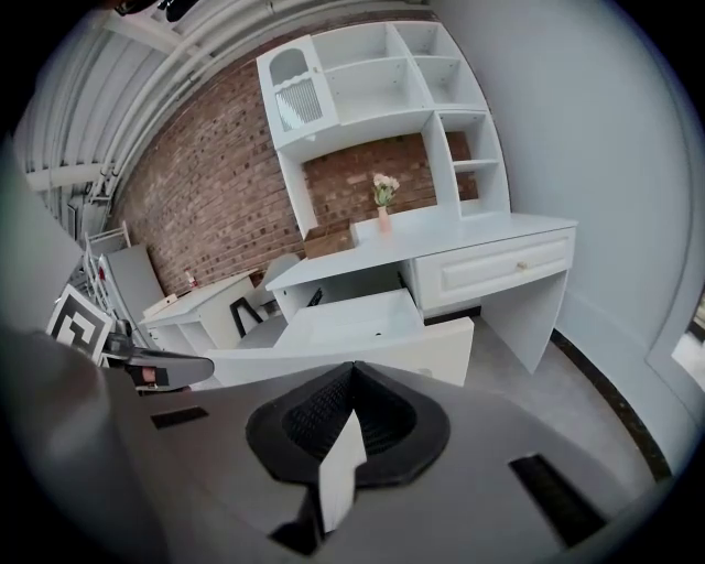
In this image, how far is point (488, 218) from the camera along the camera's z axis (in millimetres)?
562

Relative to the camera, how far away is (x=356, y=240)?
659 millimetres

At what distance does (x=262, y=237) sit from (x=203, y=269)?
763mm

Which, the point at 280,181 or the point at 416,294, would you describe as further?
the point at 280,181

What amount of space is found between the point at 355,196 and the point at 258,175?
0.67 metres

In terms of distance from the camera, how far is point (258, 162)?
0.87m

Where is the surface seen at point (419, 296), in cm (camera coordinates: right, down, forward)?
(16.3, 4.3, 40.6)

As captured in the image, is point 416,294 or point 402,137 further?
point 402,137

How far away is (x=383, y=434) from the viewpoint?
7.1 cm

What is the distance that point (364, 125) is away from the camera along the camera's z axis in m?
0.56

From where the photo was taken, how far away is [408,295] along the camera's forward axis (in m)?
0.43

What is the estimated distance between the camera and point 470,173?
0.79 metres

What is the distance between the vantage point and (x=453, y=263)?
0.36 m

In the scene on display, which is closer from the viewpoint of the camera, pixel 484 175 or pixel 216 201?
pixel 484 175

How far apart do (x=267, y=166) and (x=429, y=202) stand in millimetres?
1044

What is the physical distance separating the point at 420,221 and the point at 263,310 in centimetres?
117.7

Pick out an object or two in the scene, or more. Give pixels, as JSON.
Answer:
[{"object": "drawer", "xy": [370, 342]}]

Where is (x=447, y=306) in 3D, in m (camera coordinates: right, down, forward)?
(0.657, 0.189, 1.080)
